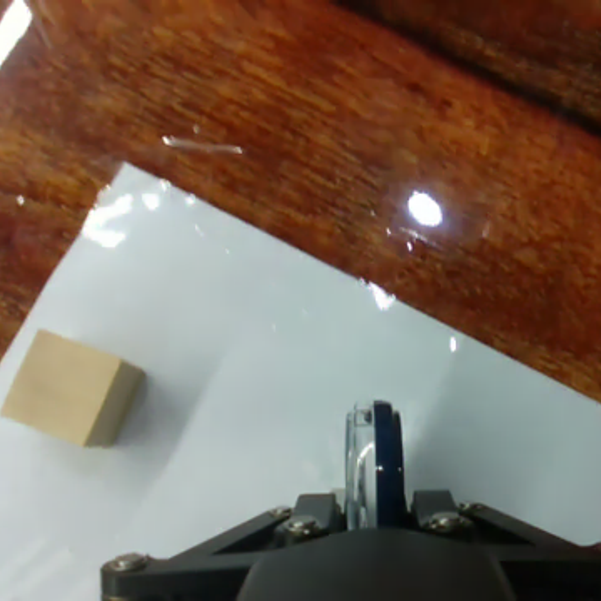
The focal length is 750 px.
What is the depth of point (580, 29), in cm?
31.9
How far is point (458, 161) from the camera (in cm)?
30.4
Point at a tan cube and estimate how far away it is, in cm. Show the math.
Location: (75, 383)
Edges: (19, 370), (126, 412)
Size in pixels = √((126 - 19)² + (412 - 370)²) = 115 px
Real size ≈ 3.8 cm
Distance from the camera = focal length · real size / size in pixels = 750 · 3.8 / 115 = 24.8 cm
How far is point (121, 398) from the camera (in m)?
0.263
